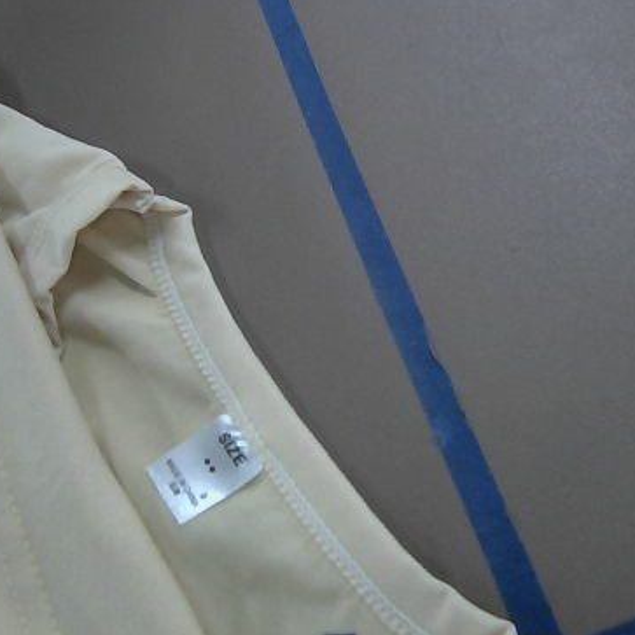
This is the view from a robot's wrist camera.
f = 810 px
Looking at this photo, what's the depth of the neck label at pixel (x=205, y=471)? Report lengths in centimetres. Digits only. 22.4
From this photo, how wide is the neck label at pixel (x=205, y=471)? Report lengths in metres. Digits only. 0.027
